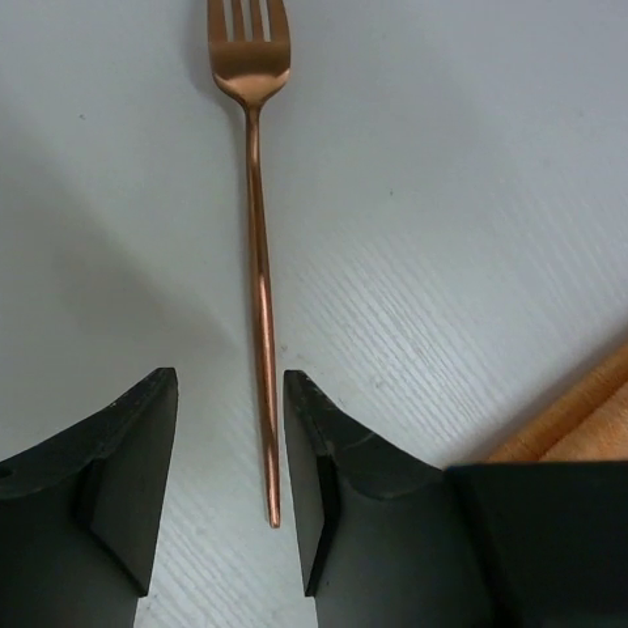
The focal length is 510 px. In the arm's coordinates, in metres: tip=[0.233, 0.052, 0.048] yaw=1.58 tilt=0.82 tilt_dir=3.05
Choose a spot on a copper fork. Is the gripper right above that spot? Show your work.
Copper fork: pixel (255, 209)
Going straight down, the gripper lands at: (229, 355)
Offset right in the image ≈ 0.009 m
Offset up in the image ≈ 0.054 m
Image right, in the arm's axes = (cos(yaw), sin(yaw)) = (cos(1.58), sin(1.58)) = (-0.009, 1.000)
Image up, in the arm's axes = (-sin(yaw), cos(yaw)) = (-1.000, -0.009)
Move = offset right * image right + offset up * image up = 0.009 * (-0.009, 1.000) + 0.054 * (-1.000, -0.009) = (-0.054, 0.009) m
New position = tip + move = (0.233, 0.052) + (-0.054, 0.009) = (0.179, 0.061) m
Length of the move = sqrt((-0.054)^2 + 0.009^2) = 0.055 m
Lined up (within 0.02 m)? 0.055 >= 0.02, so no
